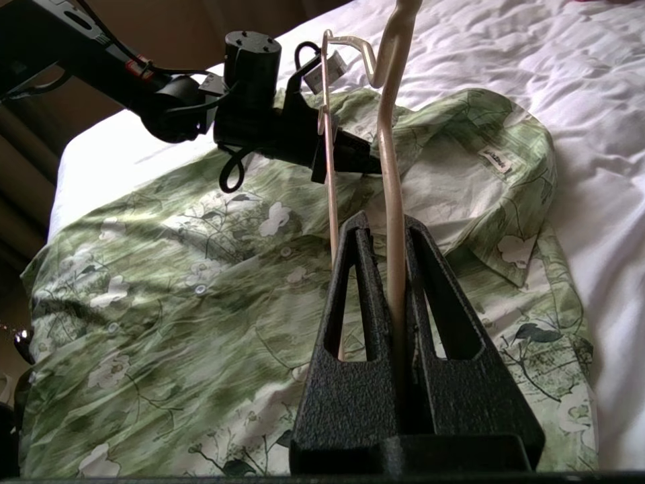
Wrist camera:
The straight-line distance between the surface at <213, 206> and the surface at <72, 291> is 20 cm.
The surface at <549, 101> has a depth from the camera of 51 cm.
The range from the camera to the surface at <564, 215> is 40 cm.
Comparing the surface at <72, 291> with the surface at <154, 152>, the object at greater depth is the surface at <154, 152>.
Of the surface at <213, 206> and the surface at <579, 218>, the more distant from the viewpoint is the surface at <213, 206>.
The surface at <108, 255> has a depth from the camera of 58 cm.
